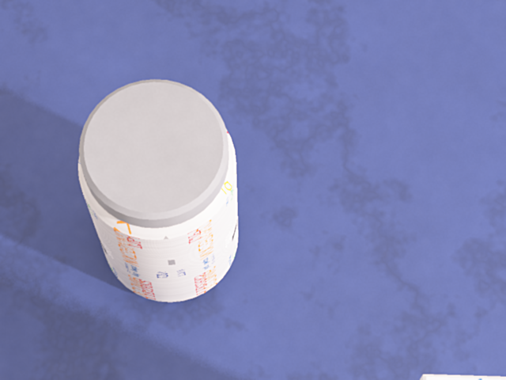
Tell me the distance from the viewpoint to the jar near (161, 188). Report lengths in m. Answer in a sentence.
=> That's 0.515 metres.
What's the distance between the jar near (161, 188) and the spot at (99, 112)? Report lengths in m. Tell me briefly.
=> Approximately 0.040 metres.
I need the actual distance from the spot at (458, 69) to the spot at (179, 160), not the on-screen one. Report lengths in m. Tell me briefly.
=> approx 0.201 metres
